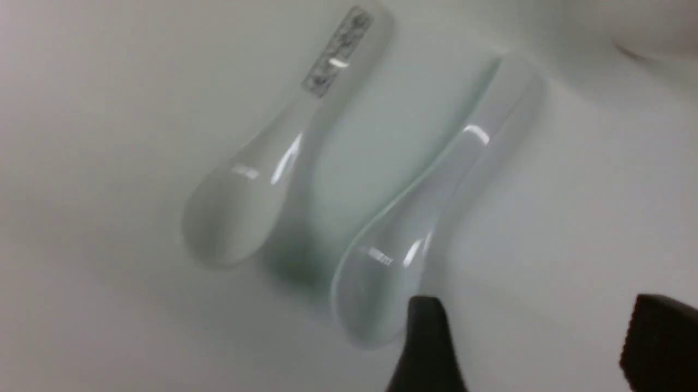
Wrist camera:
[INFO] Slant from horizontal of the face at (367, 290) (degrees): 1
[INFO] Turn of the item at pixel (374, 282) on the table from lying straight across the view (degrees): 61
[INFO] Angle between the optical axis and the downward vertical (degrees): 6
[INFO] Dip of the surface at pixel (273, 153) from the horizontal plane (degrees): 1
